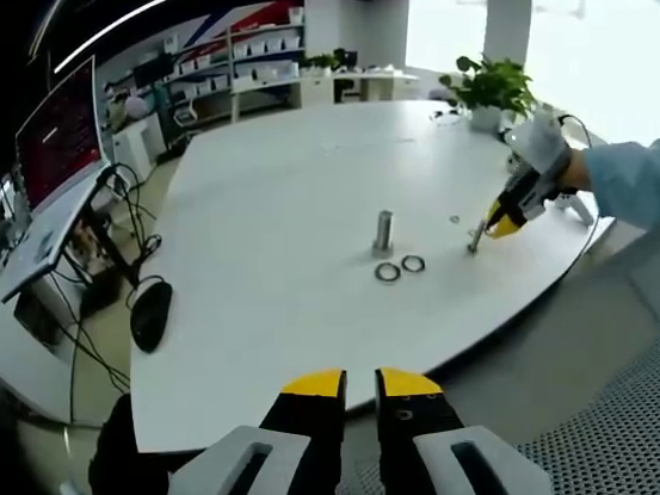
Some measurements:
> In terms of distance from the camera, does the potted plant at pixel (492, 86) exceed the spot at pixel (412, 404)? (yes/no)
Yes
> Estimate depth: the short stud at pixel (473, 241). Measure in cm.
34.2
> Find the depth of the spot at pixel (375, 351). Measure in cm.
25.8
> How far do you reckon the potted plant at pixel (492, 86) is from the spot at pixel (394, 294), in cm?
94.7
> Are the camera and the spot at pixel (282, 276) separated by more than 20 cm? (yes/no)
Yes
